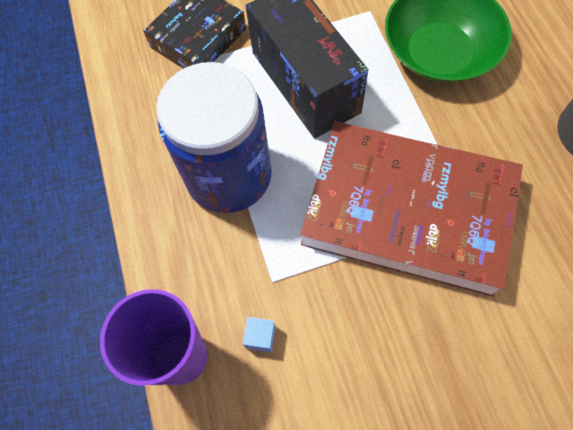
**Looking at this photo, is the spot at pixel (235, 189) or the bowl at (448, 37) farther from where the picture was taken?**
My answer is the bowl at (448, 37).

**Taking depth into account, what's the distance between the block at (259, 334) and the bowl at (448, 37) (centimeters)?**
About 39.2 centimeters.

**Compute the depth of the cup at (152, 340) in camera coordinates. [centimeters]**
The depth is 47.4 centimeters.

**What's the front-to-back distance from the block at (259, 334) to the spot at pixel (431, 73), relative to the camera (centimeters)?**
It's 12.0 centimeters deeper.

**Distance of the box at (195, 30) from camera < 31 centimeters? Reply YES or NO.**
NO

**Which sits closer to the camera, the spot at pixel (493, 260) or the spot at pixel (388, 113), in this frame?**
That would be the spot at pixel (493, 260).

**How far does the spot at pixel (399, 173) lie from the point of view of this shot (centimeters)?**
Close to 52.0 centimeters.

